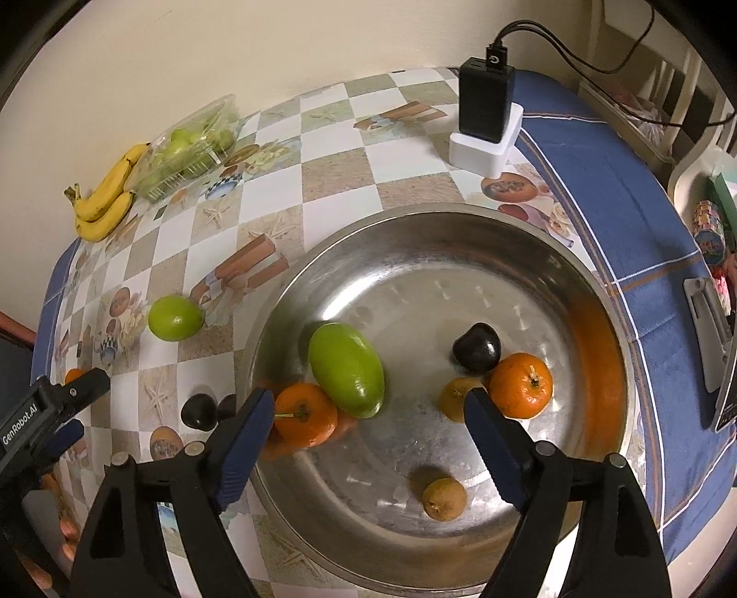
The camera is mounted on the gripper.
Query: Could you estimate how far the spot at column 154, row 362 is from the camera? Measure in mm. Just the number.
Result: 209
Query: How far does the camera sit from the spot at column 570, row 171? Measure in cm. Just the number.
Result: 19.5
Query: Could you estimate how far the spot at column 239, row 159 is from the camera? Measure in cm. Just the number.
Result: 28.5
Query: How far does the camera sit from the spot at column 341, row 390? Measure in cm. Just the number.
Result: 14.1
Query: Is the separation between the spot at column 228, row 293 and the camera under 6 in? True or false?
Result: False.
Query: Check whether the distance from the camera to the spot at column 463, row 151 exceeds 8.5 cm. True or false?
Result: True.
